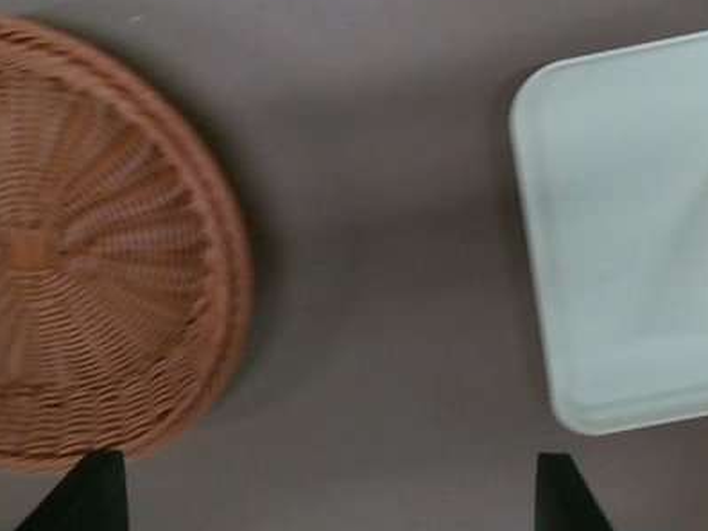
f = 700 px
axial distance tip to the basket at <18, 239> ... 28.5 centimetres
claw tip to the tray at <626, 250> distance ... 34.2 centimetres
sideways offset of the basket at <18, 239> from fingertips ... left by 22.3 centimetres
